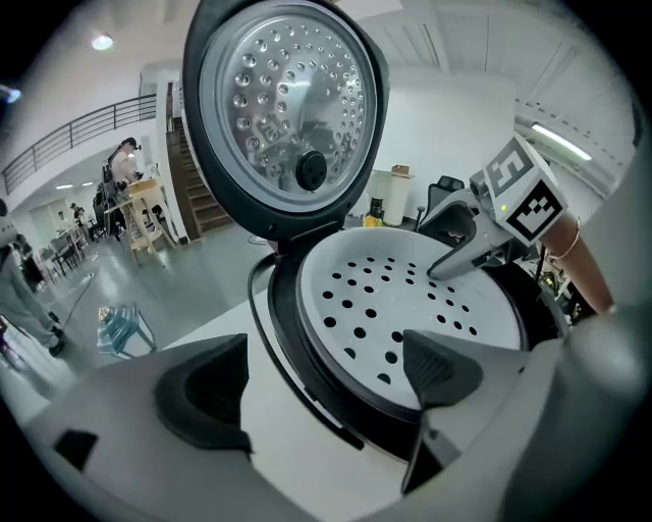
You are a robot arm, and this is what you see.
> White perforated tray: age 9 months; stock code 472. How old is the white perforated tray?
9 months
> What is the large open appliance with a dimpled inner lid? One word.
Cooker
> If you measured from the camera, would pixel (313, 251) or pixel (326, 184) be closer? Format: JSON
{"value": "pixel (313, 251)"}
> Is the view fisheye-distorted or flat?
Fisheye-distorted, with dark corners
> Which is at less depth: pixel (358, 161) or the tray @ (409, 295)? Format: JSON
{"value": "tray @ (409, 295)"}
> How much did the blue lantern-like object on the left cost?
Can't tell from the photo
